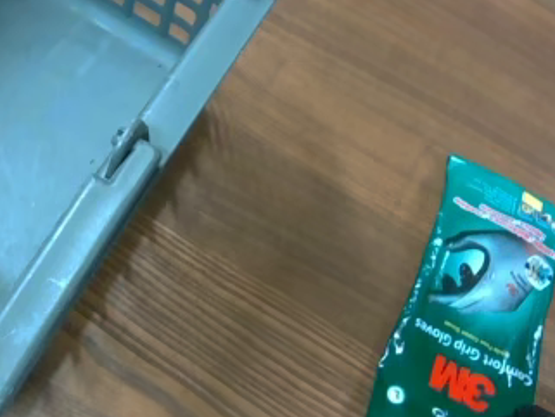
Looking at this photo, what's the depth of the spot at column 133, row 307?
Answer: 428mm
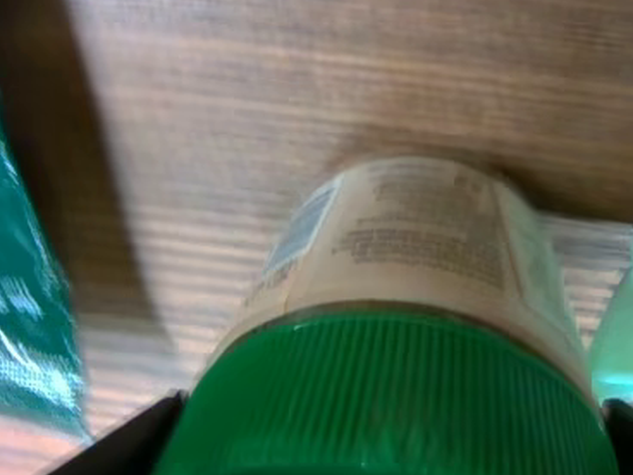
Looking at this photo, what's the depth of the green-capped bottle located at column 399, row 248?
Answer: 92mm
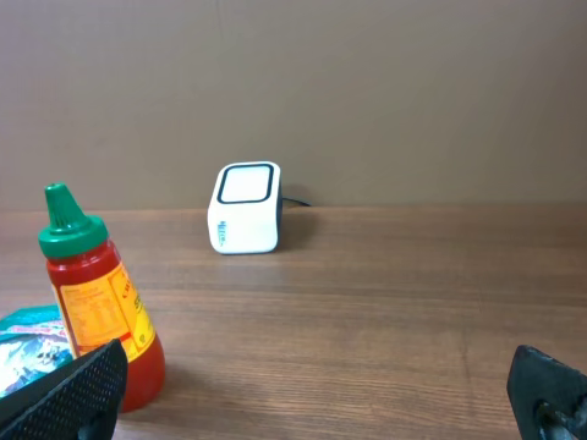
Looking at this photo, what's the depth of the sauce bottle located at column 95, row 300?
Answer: 273mm
